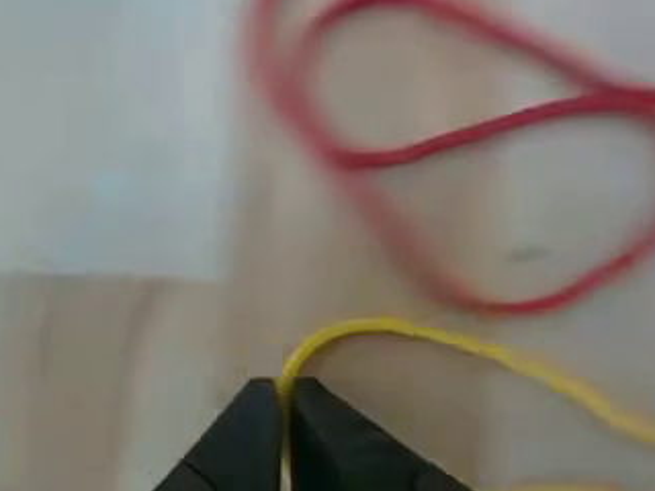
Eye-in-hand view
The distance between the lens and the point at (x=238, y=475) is 0.070 m.
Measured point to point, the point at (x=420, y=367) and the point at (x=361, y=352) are 0.009 m apart.
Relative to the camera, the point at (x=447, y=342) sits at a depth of 0.097 m.
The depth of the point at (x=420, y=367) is 0.096 m.
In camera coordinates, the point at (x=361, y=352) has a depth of 0.095 m.
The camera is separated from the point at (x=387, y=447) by 0.080 m.
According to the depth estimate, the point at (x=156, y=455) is 0.091 m from the camera.
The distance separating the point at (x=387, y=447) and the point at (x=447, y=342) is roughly 0.022 m.
